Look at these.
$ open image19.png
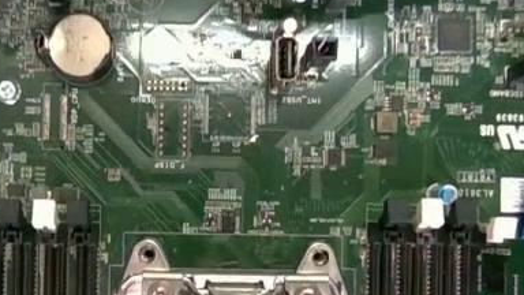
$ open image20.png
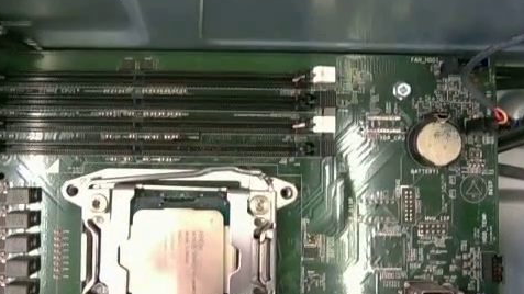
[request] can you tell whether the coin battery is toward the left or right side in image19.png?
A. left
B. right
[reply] A
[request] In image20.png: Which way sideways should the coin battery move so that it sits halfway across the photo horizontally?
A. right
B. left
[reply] B
